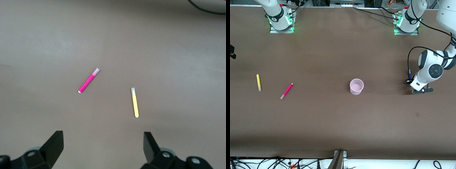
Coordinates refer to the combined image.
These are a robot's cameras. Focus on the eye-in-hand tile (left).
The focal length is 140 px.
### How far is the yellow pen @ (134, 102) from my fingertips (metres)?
Roughly 0.45 m.

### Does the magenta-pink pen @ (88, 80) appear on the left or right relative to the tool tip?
Left, as far as I can tell.

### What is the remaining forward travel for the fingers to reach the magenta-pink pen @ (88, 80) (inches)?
Approximately 17 in.

